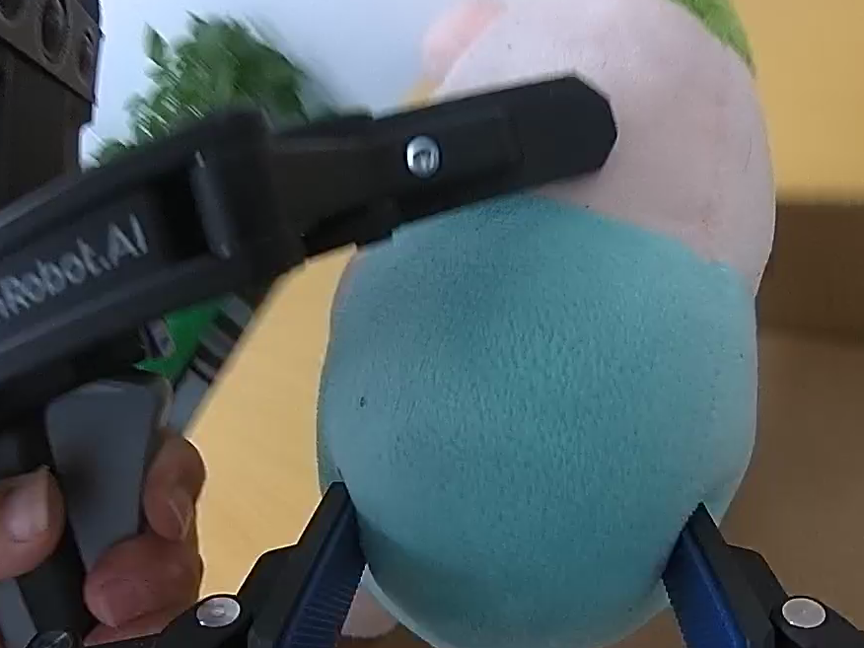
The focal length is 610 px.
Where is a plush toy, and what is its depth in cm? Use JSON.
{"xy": [538, 375], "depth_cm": 9.2}
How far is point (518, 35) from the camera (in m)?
0.109
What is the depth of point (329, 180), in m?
0.073
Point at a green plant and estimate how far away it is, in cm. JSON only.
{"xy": [225, 63], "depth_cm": 87.4}
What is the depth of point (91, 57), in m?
0.109
